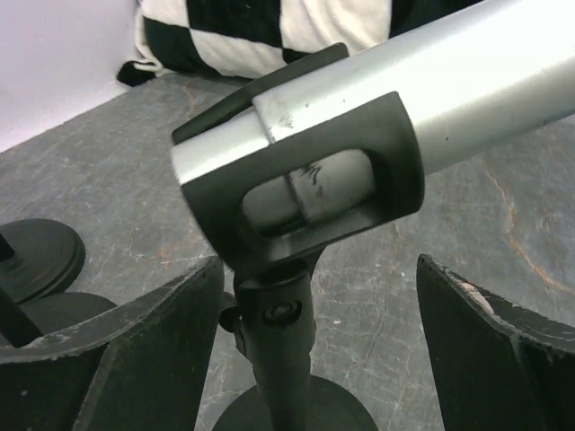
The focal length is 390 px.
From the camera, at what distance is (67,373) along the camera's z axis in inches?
2.42

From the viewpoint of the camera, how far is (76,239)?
38.0 cm

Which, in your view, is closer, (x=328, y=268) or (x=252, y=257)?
(x=252, y=257)

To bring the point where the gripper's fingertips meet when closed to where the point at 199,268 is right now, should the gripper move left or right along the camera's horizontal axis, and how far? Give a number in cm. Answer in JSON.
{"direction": "left", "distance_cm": 4.0}

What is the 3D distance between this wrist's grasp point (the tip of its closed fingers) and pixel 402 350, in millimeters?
183

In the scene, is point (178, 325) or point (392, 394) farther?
point (392, 394)

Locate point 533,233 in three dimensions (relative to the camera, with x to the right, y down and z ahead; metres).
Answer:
(0.253, 0.019, 0.375)

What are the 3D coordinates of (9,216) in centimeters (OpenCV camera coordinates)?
(-28.4, 0.1, 42.5)

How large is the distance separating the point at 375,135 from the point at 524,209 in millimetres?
405

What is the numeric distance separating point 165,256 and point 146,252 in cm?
1.9

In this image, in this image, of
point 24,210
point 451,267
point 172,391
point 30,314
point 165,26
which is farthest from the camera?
point 165,26

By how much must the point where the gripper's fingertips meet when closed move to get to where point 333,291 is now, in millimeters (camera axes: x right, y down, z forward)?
(28, 47, 187)

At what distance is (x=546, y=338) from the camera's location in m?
0.068

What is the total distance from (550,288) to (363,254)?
17.0 cm

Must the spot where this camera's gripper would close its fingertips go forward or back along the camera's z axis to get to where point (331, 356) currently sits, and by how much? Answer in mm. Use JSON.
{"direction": "forward", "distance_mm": 143}

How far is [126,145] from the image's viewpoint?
0.521 m

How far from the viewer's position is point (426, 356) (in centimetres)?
28.6

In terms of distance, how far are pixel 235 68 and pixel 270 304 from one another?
0.563 metres

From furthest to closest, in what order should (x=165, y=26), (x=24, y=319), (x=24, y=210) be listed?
(x=165, y=26) → (x=24, y=210) → (x=24, y=319)

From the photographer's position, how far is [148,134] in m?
0.540

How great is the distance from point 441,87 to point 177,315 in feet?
0.276

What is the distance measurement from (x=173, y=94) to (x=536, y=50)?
612 mm

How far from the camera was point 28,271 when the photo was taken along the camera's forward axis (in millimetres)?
346

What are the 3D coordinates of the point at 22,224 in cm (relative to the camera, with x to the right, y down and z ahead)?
(-25.0, 0.8, 39.2)

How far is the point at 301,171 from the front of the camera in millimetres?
82

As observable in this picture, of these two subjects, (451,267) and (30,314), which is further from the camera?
(451,267)

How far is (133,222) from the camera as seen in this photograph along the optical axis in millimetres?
411
